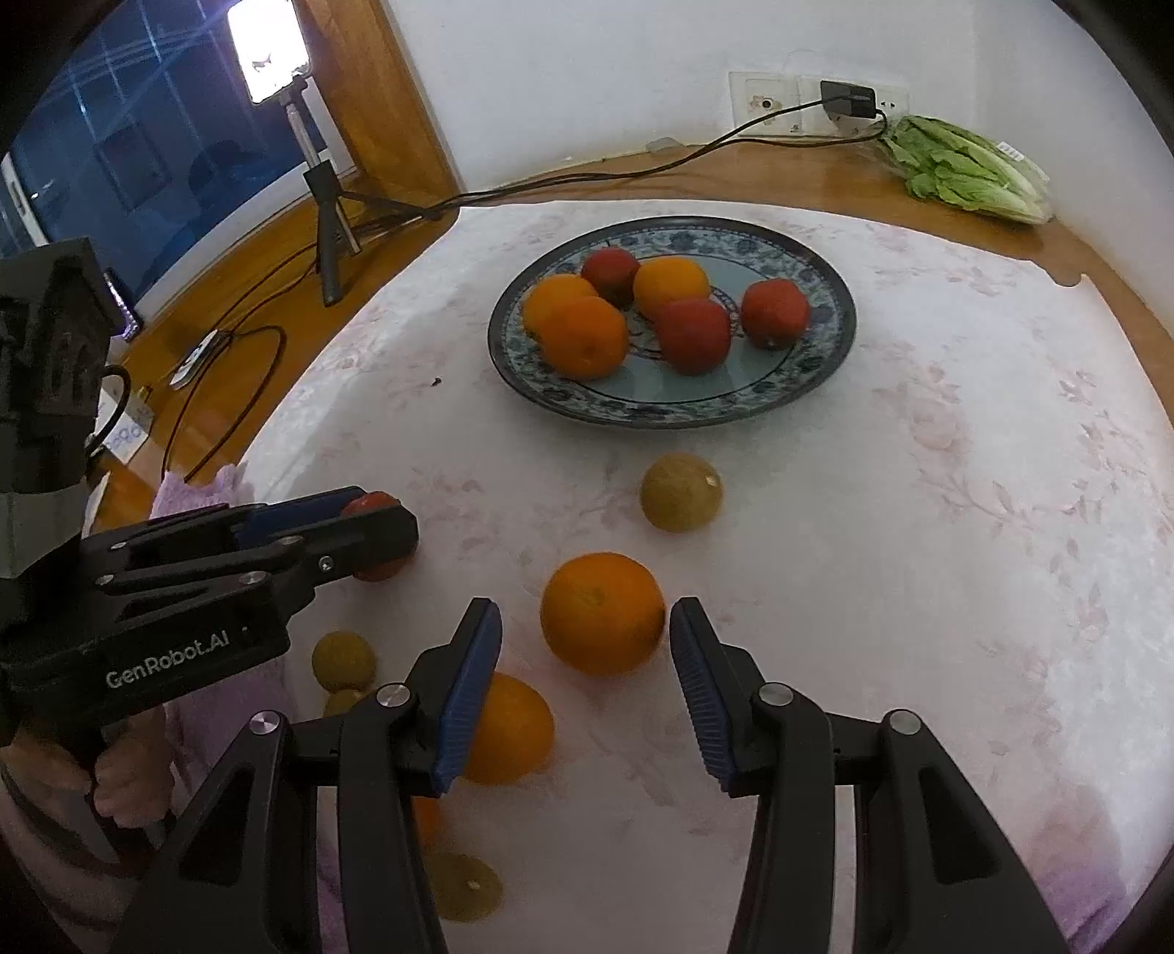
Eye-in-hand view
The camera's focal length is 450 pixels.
Toward the blue-patterned ceramic plate located at 646,392, the orange located at 601,601 must move in the image in this vertical direction: up.
Compared with the blue-patterned ceramic plate located at 646,392, the orange located at 601,601 is, in distance from the camera, closer.
Measured along the camera's axes, the move that sends the orange located at 601,601 to where the yellowish fruit located at 679,488 is comes to 0.024 m right, 0.029 m up and 0.024 m forward.
